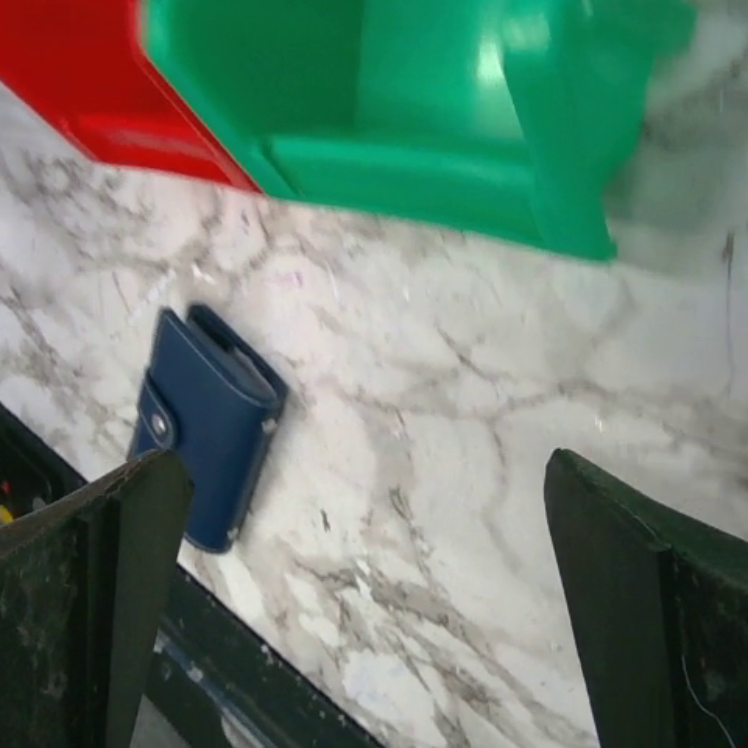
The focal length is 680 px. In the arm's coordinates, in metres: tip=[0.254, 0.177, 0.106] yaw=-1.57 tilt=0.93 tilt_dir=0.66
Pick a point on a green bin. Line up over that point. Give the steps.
Green bin: pixel (424, 108)
Where the gripper would land: (548, 396)
Error right in the image ≈ -0.042 m
Error up in the image ≈ 0.091 m
Image right, in the arm's axes = (cos(yaw), sin(yaw)) = (cos(-1.57), sin(-1.57)) = (0.001, -1.000)
Image up, in the arm's axes = (-sin(yaw), cos(yaw)) = (1.000, 0.001)
Move = error right * image right + error up * image up = -0.042 * (0.001, -1.000) + 0.091 * (1.000, 0.001) = (0.091, 0.042) m
Target = tip + move = (0.254, 0.177) + (0.091, 0.042) = (0.345, 0.219) m
Distance to move = sqrt(0.091^2 + 0.042^2) = 0.100 m
Lined up already (within 0.02 m)? 0.100 >= 0.02, so no
